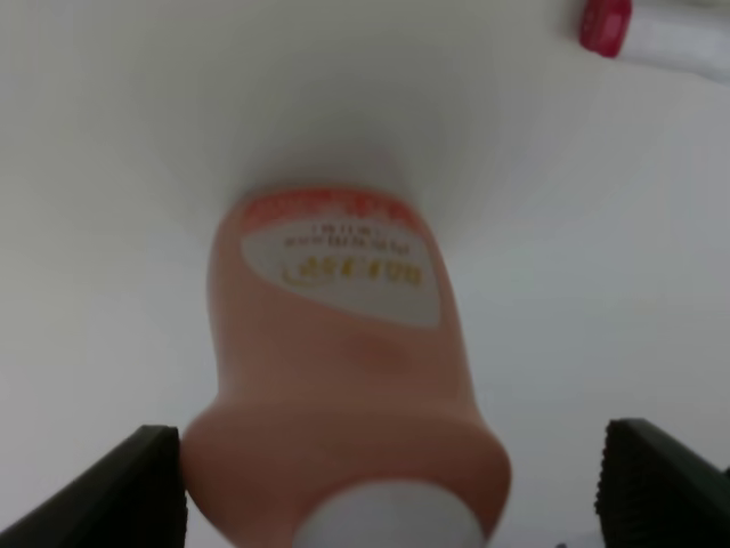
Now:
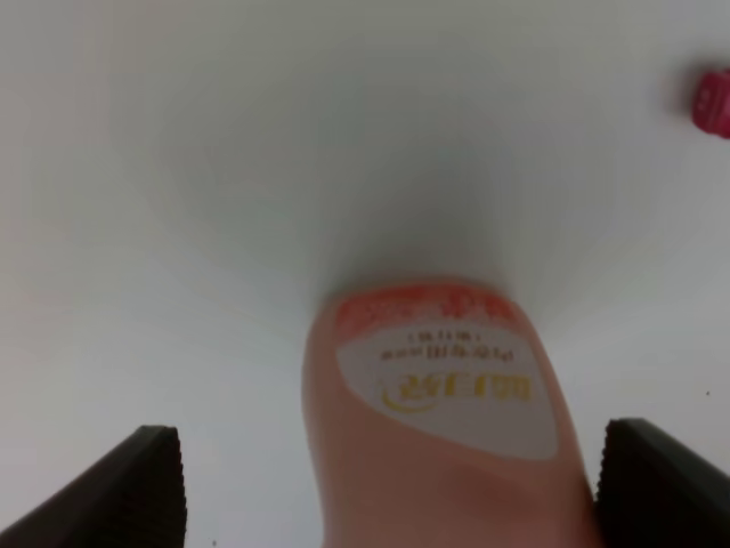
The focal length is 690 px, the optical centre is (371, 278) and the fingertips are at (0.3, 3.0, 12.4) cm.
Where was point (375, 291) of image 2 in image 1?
[285, 192]
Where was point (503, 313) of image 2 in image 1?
[404, 217]
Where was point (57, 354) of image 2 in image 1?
out of view
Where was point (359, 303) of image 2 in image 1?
[269, 201]
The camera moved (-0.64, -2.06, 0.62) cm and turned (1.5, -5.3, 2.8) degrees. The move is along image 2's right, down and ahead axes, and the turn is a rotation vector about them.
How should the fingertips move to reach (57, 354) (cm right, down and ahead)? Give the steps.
Same point in image 1: out of view, so can't triangulate
Depth ≈ 16.1 cm
Right of the camera = (x − centre x) × depth ÷ focal length = (57 − 371) × 16.1 ÷ 690 = -7.3 cm
Down from the camera = (y − centre y) × depth ÷ focal length = (354 − 278) × 16.1 ÷ 690 = 1.8 cm
From the fingertips = (right, down, depth) − fingertips = (-7.3, 1.8, 16.1) − (0.3, 3.0, 12.4) = (-7.6, -1.2, 3.7) cm
Is that point where the fingertips would close? no
